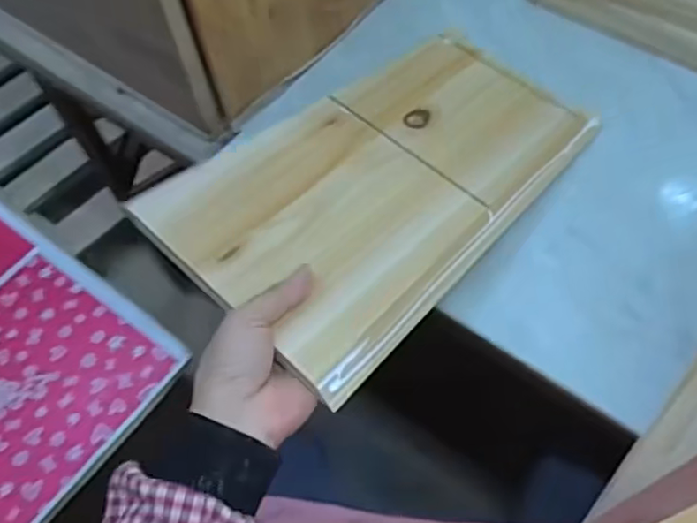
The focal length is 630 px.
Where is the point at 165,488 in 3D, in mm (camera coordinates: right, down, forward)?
(-97, 121, 340)

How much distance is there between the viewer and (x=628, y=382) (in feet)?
1.516

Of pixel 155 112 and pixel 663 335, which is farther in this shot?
pixel 155 112

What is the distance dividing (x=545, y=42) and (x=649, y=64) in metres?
0.107

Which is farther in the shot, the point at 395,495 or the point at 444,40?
the point at 395,495

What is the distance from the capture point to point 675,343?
0.471 m

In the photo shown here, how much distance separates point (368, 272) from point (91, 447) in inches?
18.42

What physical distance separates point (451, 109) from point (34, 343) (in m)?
0.601

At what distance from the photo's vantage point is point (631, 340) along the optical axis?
1.555 ft

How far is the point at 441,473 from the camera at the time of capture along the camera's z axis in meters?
1.068

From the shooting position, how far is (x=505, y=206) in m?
0.503

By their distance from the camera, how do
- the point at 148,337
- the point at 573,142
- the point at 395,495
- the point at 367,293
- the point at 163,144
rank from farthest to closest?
the point at 395,495, the point at 148,337, the point at 163,144, the point at 573,142, the point at 367,293

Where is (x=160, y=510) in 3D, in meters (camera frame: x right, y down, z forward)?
(-0.097, 0.129, 0.332)

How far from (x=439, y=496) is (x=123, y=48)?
839mm

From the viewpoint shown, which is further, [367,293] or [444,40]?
[444,40]

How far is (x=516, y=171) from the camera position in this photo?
0.521 m

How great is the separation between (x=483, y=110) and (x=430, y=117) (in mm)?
49

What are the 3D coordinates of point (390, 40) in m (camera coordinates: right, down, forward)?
(0.044, -0.234, 0.662)

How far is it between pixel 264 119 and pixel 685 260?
393mm

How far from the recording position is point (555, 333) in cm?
48.4

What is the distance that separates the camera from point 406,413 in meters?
1.077

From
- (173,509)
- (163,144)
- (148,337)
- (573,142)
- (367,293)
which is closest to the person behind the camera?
(173,509)

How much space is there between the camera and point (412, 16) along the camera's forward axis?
2.210 feet
